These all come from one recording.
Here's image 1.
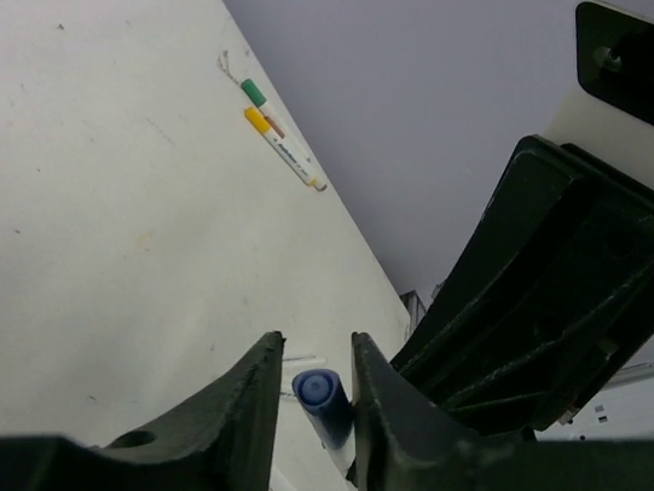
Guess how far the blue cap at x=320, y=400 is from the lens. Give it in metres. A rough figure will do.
0.12 m
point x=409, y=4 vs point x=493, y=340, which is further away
Point x=409, y=4
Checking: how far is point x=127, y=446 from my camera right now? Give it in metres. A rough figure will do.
0.07 m
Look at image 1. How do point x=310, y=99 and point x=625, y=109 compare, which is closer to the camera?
Point x=625, y=109
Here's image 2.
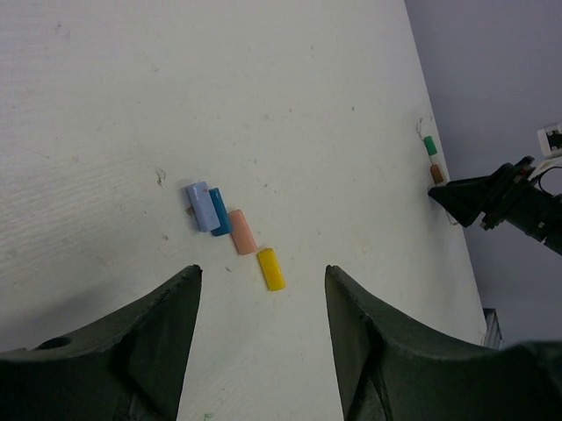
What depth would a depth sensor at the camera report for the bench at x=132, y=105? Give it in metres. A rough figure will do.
0.19 m
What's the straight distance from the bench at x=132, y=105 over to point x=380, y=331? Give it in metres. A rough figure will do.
0.18 m
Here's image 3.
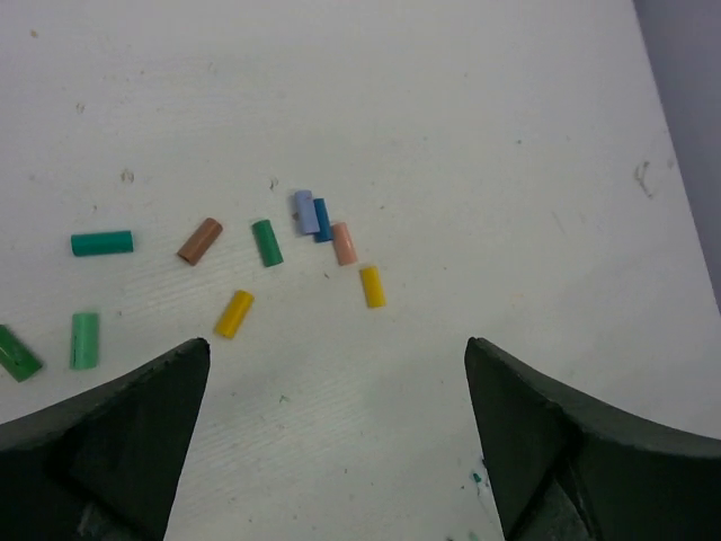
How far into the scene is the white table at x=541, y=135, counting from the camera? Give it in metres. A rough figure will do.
0.44 m
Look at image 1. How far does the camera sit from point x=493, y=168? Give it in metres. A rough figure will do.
0.65 m
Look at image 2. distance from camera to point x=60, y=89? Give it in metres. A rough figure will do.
0.17 m
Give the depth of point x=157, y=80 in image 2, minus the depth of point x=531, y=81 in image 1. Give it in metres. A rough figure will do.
-0.38 m
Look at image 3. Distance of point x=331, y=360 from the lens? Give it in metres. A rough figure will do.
0.31 m
